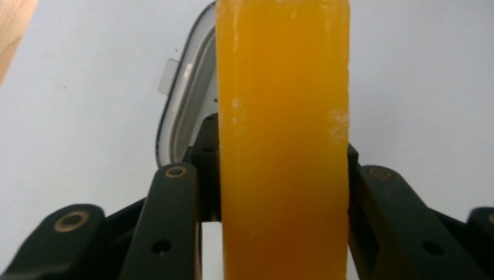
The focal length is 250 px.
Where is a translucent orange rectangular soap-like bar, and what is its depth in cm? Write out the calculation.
Location: (282, 37)
Endpoints: (220, 140), (346, 140)
Apparent span = 346 − 220 = 126 px
True span ≈ 3.6 cm
Depth = focal length × true span / apparent span = 250 × 3.6 / 126 = 7.1 cm
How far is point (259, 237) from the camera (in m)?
0.07
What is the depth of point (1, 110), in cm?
21.7
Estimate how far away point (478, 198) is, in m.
0.19
